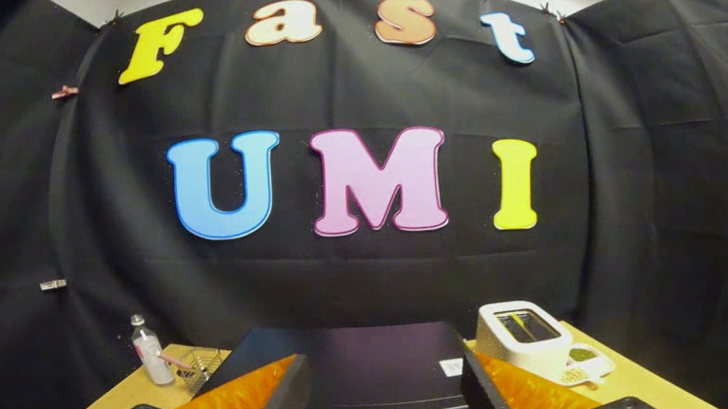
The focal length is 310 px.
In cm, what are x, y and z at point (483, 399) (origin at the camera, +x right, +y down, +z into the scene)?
(4.6, 8.6, 9.1)

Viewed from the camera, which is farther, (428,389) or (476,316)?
(476,316)

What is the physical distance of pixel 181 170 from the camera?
760 millimetres

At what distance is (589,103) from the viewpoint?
34.57 inches

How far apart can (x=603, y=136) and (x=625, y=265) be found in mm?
519

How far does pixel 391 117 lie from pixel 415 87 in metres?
0.139

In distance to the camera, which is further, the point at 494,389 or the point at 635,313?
the point at 635,313

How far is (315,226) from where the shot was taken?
0.788 metres

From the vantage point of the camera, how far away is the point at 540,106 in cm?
89.7

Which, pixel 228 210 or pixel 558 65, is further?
pixel 558 65

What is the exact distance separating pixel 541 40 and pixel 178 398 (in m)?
1.690

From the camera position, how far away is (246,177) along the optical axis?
2.570ft

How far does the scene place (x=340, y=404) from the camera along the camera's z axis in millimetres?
239

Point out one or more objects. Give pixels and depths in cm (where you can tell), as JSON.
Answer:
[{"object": "clear bottle", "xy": [148, 352]}, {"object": "small wire basket", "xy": [203, 364]}, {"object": "white appliance", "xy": [523, 336], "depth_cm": 39.5}]

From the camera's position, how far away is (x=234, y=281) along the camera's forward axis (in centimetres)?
75.6

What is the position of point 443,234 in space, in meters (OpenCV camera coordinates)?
(0.214, 0.090, 0.814)

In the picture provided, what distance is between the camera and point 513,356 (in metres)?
0.367

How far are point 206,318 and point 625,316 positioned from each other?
1.318m
